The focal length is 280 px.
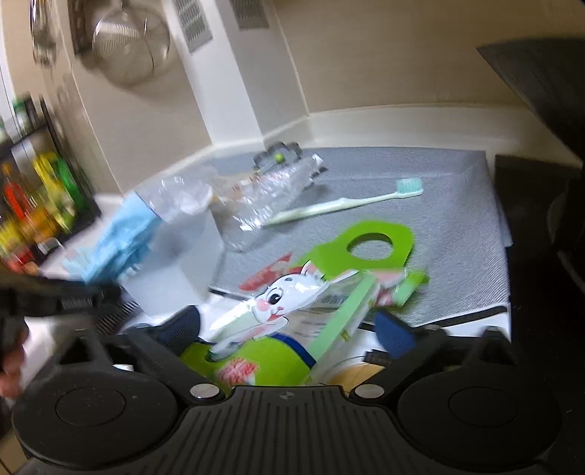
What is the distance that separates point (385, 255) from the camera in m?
0.197

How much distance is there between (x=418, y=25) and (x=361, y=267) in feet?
1.357

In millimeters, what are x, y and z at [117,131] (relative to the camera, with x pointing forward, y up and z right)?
(406, 191, -311)

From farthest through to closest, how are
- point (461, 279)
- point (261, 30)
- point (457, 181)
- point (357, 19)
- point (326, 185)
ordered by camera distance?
point (261, 30) → point (357, 19) → point (326, 185) → point (457, 181) → point (461, 279)

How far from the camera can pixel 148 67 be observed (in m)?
0.402

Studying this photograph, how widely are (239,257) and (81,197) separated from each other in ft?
2.040

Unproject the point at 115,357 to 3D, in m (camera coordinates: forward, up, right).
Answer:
(0.075, -0.040, -0.060)

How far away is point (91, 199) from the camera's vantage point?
2.000ft

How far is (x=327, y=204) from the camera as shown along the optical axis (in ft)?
0.901

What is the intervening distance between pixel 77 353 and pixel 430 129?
0.505m

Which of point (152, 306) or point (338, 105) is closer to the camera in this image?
point (152, 306)

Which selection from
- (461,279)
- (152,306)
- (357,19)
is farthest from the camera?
(357,19)

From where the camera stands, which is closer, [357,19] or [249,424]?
[249,424]

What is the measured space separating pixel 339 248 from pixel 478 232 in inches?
4.15

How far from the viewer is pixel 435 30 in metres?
0.309

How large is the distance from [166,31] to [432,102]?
498 mm

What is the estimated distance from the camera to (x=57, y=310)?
0.536ft

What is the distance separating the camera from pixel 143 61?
1.257 feet

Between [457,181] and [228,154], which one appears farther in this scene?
[228,154]

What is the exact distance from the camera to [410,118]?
0.421m

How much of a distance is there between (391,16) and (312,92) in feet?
0.749

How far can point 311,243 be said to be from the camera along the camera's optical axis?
0.794 feet

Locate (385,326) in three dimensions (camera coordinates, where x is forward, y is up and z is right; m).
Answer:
(0.114, -0.039, 0.040)
